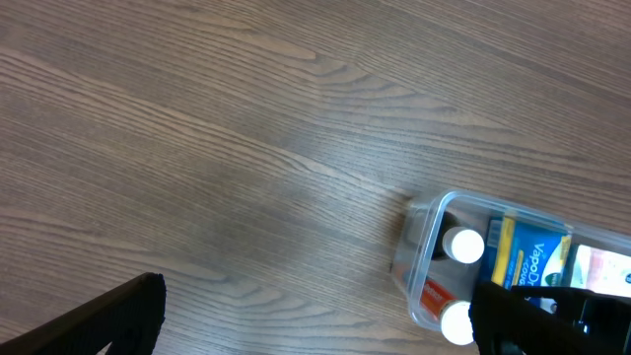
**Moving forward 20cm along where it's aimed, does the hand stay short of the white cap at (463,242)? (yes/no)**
no

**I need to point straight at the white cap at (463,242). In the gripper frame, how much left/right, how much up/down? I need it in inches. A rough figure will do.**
right: 5in / down: 4in

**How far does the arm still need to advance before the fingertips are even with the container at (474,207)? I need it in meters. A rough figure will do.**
0.27m

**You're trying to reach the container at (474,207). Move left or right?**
right

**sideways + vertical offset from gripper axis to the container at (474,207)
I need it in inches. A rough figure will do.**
right: 8in / down: 5in

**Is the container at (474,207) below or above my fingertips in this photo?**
above

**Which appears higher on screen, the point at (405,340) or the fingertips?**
the fingertips

